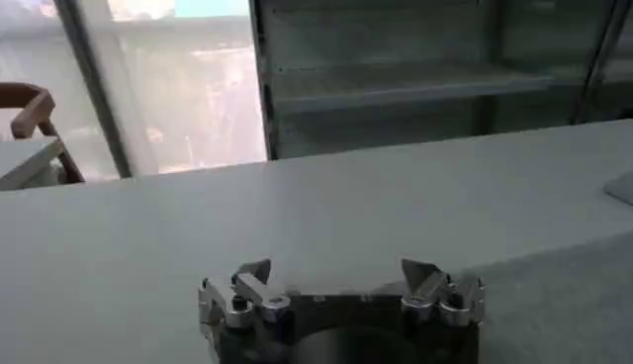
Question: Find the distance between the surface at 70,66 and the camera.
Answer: 1.346 metres

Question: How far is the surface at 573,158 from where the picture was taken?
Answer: 0.391 metres

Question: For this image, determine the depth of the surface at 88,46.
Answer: 1.310 metres

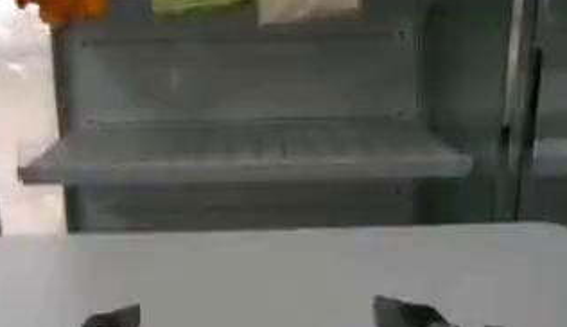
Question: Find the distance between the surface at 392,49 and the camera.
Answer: 1.508 metres

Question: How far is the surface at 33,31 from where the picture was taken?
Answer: 1.660 metres

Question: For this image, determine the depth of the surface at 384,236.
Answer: 0.626 metres

